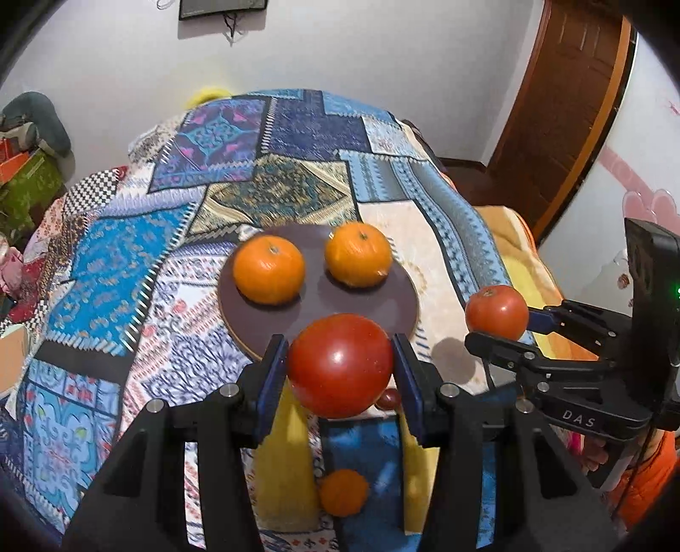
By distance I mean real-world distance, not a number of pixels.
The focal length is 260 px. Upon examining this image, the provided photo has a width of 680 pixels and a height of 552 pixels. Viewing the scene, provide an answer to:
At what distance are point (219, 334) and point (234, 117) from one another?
0.450 meters

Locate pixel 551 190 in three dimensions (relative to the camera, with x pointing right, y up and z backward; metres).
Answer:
(1.528, 0.605, -1.383)

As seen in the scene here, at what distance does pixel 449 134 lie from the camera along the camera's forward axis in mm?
1654

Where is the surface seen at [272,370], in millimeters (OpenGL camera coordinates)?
(-25, -35, -89)

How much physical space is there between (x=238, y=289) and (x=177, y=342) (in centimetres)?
7.8

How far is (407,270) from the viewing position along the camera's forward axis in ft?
0.977

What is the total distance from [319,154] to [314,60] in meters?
1.026

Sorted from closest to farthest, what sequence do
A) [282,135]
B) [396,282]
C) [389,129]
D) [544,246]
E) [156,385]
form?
[156,385]
[396,282]
[282,135]
[389,129]
[544,246]

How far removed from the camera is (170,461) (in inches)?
1.78

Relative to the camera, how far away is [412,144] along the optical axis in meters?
0.545

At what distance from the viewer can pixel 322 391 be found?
93 mm

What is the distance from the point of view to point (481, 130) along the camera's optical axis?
1.699 metres

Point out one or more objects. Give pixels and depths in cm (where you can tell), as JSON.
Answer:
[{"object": "patchwork cloth", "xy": [127, 254], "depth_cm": 25.7}, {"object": "large red tomato", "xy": [340, 364], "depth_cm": 9.4}, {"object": "door", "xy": [565, 106]}, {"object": "round dark plate", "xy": [374, 306], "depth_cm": 25.7}, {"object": "small dark red fruit", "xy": [389, 398], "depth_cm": 18.7}]

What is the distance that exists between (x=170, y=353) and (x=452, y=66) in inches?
75.88

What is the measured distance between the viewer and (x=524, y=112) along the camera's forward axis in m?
1.361

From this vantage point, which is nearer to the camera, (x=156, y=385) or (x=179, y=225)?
(x=156, y=385)

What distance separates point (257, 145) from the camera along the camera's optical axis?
416 millimetres

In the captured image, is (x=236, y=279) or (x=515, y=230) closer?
(x=236, y=279)
